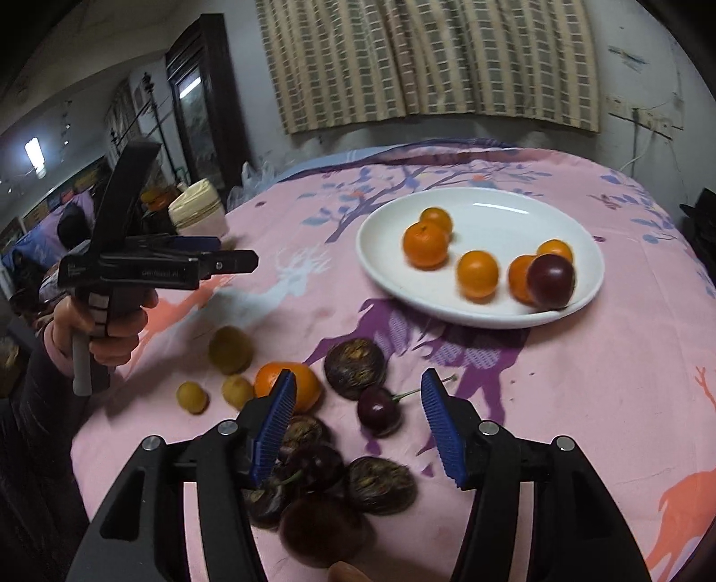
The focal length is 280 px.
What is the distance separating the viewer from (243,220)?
0.490 meters

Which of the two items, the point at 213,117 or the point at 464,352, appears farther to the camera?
the point at 213,117

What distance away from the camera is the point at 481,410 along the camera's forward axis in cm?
15.1

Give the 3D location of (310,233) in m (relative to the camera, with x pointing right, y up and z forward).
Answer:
(-0.070, 0.103, 0.382)

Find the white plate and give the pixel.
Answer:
[483,308]

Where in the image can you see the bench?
(604, 380)

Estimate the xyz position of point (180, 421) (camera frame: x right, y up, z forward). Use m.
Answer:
(-0.150, -0.097, 0.180)

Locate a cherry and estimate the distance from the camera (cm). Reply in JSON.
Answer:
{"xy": [379, 410], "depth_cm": 14.6}

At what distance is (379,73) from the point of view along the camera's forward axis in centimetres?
74.9

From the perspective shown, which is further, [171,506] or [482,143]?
[482,143]

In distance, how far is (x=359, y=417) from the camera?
15.2cm

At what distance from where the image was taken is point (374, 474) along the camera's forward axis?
11.7 cm

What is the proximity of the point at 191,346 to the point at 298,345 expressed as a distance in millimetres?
128

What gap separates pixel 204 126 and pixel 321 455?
1.861 meters

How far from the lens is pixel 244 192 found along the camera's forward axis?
1218 millimetres

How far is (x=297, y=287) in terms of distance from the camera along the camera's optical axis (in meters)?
0.288

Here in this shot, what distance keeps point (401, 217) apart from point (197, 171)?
1.874m

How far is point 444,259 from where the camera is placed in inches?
10.38

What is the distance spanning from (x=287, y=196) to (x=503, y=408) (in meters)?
0.549

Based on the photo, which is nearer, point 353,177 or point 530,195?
point 530,195
